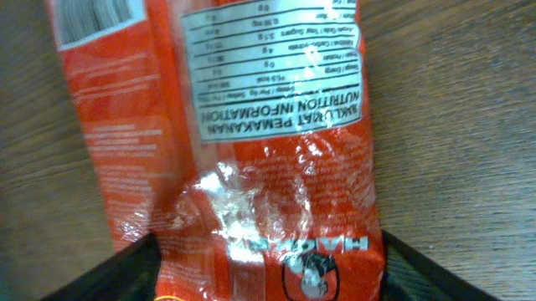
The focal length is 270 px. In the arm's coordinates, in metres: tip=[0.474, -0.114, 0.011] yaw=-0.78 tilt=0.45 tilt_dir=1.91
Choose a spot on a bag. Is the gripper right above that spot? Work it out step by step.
Bag: at (219, 84)
Going straight down, the gripper lands at: (265, 246)
Gap right in the picture ≈ -0.003 m
Gap up in the picture ≈ 0.056 m
Picture right, in the arm's axes = (cos(yaw), sin(yaw)) = (cos(-0.78), sin(-0.78)) = (0.711, -0.703)
Picture up, in the arm's axes = (-sin(yaw), cos(yaw)) = (0.703, 0.711)
Move = gap right * picture right + gap up * picture up = -0.003 * (0.711, -0.703) + 0.056 * (0.703, 0.711) = (0.037, 0.042) m
Target = tip + move = (0.474, -0.114) + (0.037, 0.042) = (0.511, -0.072) m
Length of the move = sqrt(0.037^2 + 0.042^2) = 0.056 m
Lined up (within 0.02 m)? 0.056 >= 0.02, so no
